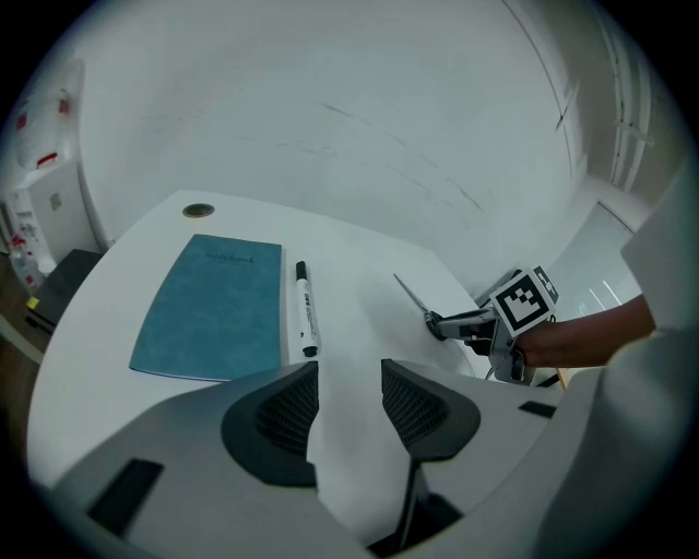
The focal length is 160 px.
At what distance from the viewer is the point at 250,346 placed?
139mm

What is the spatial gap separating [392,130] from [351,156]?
0.610 feet

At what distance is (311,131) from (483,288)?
6.646 ft

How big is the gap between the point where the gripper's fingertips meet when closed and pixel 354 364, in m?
0.085

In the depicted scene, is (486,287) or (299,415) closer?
(299,415)

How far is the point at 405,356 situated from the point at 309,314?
0.148 metres

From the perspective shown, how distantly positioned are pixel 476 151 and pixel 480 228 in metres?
0.526

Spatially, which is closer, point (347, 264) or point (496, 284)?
point (347, 264)

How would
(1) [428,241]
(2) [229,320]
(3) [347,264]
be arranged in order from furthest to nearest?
1. (1) [428,241]
2. (3) [347,264]
3. (2) [229,320]

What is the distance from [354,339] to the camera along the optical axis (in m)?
0.209

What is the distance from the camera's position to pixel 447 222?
32.36 inches

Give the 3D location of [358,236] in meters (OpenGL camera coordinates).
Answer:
(0.027, 0.124, -0.449)

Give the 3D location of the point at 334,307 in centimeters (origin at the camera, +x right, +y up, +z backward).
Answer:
(-2.1, -3.8, -23.4)

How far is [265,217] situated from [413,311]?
1.209ft

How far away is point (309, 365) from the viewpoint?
0.298 feet

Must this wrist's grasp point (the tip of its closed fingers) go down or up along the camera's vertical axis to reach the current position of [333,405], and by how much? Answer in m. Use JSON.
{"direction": "down", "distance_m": 0.070}

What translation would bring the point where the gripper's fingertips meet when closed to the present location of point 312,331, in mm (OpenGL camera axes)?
(-49, -4, -69)

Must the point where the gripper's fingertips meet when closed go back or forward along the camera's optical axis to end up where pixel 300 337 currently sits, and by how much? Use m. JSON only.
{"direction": "forward", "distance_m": 0.069}

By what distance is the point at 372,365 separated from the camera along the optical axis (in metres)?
0.190

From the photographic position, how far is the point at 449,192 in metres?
0.693

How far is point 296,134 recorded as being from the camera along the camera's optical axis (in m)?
0.423

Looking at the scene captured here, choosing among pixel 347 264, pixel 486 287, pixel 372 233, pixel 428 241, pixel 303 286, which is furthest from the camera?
pixel 486 287

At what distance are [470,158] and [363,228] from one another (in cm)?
67.7

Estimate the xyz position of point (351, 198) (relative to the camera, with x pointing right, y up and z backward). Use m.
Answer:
(0.008, 0.336, -0.629)

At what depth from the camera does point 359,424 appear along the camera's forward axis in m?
0.134

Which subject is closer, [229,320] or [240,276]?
[229,320]

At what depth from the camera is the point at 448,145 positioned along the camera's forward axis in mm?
525
